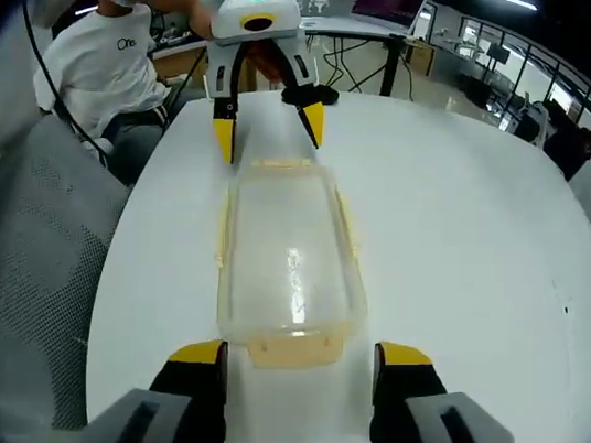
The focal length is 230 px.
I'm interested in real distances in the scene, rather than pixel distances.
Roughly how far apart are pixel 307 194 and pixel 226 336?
0.507ft

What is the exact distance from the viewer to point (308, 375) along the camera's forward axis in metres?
0.136

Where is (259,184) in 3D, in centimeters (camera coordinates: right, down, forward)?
(-3.8, -3.9, 24.4)

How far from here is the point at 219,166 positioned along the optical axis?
0.263 meters

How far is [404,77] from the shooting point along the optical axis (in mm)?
2854

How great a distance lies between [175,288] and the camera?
0.563ft

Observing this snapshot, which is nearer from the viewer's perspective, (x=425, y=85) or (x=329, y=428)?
(x=329, y=428)

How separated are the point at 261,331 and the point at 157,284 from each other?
0.101m

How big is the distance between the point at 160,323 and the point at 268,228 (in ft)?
0.417

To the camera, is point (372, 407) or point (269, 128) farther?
point (269, 128)

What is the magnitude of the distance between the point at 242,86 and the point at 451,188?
5.565 feet

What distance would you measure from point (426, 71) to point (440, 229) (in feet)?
14.873

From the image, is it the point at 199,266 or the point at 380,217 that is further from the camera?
the point at 380,217

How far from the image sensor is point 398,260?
0.632 feet

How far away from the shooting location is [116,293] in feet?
0.531

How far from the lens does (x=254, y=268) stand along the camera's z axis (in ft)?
0.609

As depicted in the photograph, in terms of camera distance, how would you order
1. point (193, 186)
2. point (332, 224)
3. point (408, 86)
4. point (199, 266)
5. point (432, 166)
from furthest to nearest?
point (408, 86) > point (432, 166) > point (193, 186) > point (332, 224) > point (199, 266)

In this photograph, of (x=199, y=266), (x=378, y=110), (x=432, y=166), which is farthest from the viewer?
(x=378, y=110)

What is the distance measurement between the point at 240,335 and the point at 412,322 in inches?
5.31

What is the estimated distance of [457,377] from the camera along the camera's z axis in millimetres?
124

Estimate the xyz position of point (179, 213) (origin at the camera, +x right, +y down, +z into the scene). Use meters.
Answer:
(-0.120, -0.009, 0.220)

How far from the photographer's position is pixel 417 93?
8.149 feet

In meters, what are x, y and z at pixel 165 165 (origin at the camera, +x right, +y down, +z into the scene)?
(-0.172, -0.075, 0.269)
